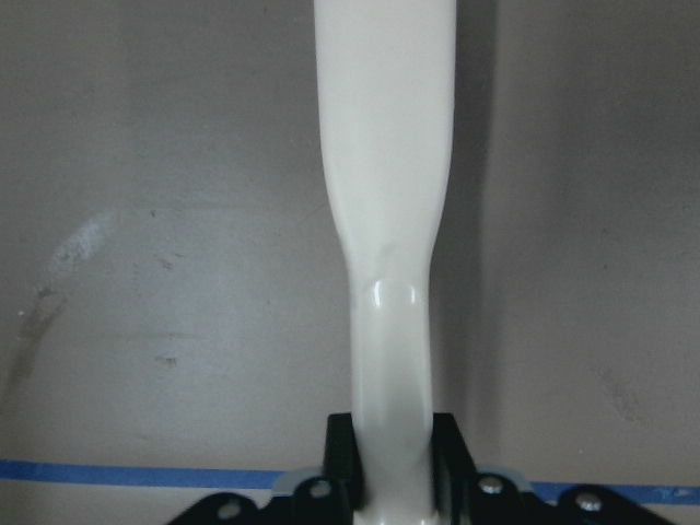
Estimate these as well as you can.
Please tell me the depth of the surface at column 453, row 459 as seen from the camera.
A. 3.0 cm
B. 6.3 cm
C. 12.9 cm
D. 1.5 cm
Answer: C
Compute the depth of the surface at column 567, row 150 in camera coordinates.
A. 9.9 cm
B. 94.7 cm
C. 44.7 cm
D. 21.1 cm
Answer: D
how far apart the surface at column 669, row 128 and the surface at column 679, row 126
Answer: 0.4 cm.
